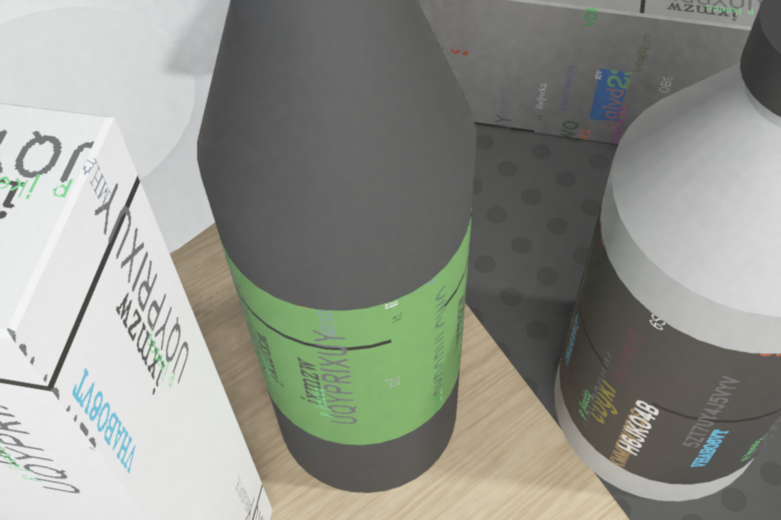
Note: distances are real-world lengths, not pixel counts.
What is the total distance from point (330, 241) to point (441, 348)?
0.068m

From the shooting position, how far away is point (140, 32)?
0.414m

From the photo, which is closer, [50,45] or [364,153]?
[364,153]

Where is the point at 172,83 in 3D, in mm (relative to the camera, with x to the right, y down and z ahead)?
(-92, -75, 397)

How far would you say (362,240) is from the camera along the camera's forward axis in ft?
0.606

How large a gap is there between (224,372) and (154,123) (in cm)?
11.8

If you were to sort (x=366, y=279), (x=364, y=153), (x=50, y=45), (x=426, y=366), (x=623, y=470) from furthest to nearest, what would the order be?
(x=50, y=45), (x=623, y=470), (x=426, y=366), (x=366, y=279), (x=364, y=153)

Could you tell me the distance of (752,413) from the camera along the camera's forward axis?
0.242 metres

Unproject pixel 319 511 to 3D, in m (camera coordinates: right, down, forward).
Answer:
(-0.023, 0.080, 0.298)

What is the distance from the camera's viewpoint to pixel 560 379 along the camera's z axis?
0.993 ft

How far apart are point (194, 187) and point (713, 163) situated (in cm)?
21.3

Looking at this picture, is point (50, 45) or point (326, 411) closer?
point (326, 411)

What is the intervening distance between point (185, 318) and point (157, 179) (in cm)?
18.6

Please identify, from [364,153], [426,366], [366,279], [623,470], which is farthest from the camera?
[623,470]

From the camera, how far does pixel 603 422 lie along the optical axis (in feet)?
0.902

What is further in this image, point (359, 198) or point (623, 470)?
point (623, 470)

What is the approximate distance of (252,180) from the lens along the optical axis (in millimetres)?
181

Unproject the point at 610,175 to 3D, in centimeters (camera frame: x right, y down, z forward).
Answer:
(5.3, -2.0, 22.5)

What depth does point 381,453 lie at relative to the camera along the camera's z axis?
0.275 meters

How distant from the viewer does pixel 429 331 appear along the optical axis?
0.227 metres

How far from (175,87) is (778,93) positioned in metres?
0.275

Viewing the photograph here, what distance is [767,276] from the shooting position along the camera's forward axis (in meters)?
0.197

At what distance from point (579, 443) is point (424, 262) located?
125 mm
